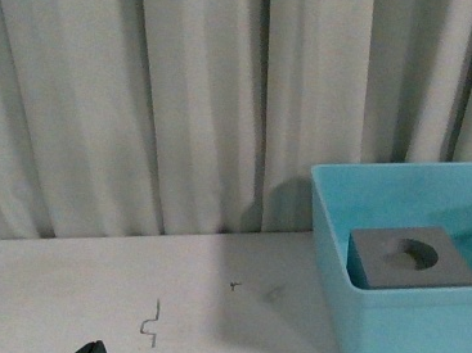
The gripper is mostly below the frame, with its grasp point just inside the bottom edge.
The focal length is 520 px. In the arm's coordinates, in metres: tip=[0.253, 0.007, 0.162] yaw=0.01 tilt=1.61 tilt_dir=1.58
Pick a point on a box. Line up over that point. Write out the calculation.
Box: at (466, 329)
Going straight down, the gripper lands: below the picture
Offset right in the picture ≈ 0.159 m
Offset up in the picture ≈ 0.241 m
Picture right, in the arm's axes = (cos(yaw), sin(yaw)) = (cos(0.01), sin(0.01)) = (1.000, 0.010)
Picture up, in the arm's axes = (-sin(yaw), cos(yaw)) = (-0.010, 1.000)
Move = offset right × picture right + offset up × picture up = 0.159 × (1.000, 0.010) + 0.241 × (-0.010, 1.000) = (0.157, 0.243) m
Target = tip + move = (0.253, 0.007) + (0.157, 0.243) = (0.410, 0.250) m
Distance to move = √(0.157² + 0.243²) = 0.289 m
Lined up before the move (within 0.02 m)? 0.289 ≥ 0.02, so no
